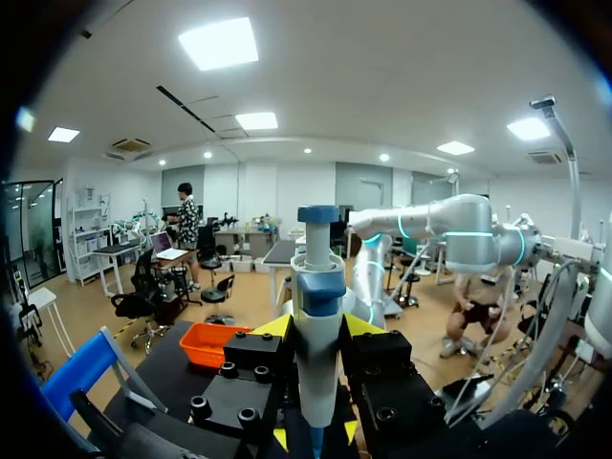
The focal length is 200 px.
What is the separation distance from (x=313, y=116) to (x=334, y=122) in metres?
0.414

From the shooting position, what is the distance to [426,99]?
1753 mm

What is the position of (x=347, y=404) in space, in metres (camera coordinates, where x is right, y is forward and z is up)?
(0.087, 0.425, -0.464)

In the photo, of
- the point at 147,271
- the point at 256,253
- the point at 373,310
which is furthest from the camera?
the point at 256,253

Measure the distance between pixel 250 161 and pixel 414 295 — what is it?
480.4 centimetres

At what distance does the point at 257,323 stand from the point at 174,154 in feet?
13.400

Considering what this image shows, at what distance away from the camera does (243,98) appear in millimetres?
1979

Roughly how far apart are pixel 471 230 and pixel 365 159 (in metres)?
4.958

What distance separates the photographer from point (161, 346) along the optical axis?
20.68 inches

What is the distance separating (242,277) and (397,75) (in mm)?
3734

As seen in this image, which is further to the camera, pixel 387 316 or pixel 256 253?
pixel 256 253

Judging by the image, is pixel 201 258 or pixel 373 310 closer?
pixel 373 310

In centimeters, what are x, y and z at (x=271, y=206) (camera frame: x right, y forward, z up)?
(-114.6, 501.7, 85.1)

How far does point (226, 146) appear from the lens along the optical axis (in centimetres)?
359.5

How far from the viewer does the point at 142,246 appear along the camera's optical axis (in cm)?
208.4

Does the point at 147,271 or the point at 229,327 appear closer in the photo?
the point at 229,327

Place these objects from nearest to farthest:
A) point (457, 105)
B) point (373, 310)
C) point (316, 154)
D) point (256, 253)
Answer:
point (373, 310) < point (457, 105) < point (256, 253) < point (316, 154)

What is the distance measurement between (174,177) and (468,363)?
742.1 cm

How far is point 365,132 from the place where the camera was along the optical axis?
3229 mm

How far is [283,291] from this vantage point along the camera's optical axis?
252.9cm

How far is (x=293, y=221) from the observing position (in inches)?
206.27

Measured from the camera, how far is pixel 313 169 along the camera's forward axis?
5.143 meters

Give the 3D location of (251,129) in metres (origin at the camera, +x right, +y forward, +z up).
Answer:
(-1.132, 3.068, 1.937)
